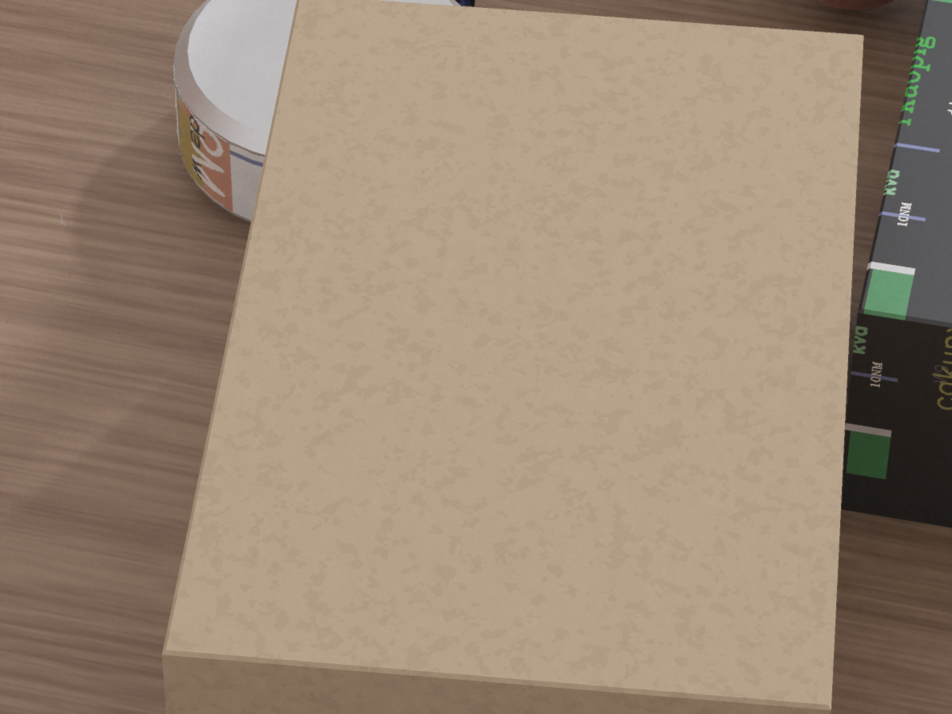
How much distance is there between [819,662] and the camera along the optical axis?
836 millimetres

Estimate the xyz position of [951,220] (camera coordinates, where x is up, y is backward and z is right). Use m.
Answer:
(0.034, -0.970, 0.118)

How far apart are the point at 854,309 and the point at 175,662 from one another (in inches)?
11.00

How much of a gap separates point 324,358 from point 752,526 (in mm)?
108

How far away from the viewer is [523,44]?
3.206 ft

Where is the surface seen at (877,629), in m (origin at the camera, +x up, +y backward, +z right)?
(-0.067, -0.970, 0.099)

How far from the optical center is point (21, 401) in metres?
1.02

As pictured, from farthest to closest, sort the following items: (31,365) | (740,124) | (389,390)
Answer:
(31,365), (740,124), (389,390)

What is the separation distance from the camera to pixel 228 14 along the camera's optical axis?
107.9 centimetres

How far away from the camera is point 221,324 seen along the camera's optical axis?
1.04 meters

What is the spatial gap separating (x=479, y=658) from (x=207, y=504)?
0.245 feet

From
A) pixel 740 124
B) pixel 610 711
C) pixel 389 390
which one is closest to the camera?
pixel 610 711

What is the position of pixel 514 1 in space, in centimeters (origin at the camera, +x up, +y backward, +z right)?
(10.3, -113.8, 1.1)

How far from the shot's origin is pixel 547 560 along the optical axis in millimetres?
856

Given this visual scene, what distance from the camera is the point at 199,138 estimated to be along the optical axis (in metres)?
1.06

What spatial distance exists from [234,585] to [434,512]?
4.8cm

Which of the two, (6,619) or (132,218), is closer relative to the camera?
(6,619)

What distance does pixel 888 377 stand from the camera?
0.96 metres

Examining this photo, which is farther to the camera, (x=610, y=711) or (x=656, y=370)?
(x=656, y=370)

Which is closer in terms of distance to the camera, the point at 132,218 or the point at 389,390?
the point at 389,390

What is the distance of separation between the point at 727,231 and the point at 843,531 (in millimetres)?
103

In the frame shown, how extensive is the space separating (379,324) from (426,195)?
0.147 ft

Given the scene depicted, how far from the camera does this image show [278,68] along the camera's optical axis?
106.3 cm
